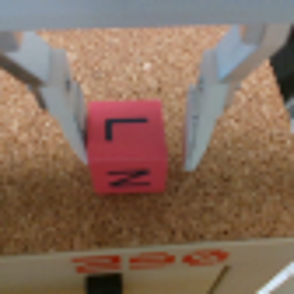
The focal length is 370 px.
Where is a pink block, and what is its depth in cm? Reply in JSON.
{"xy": [127, 148], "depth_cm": 17.7}
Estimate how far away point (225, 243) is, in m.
0.177
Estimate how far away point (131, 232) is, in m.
0.176
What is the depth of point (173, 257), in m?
0.188
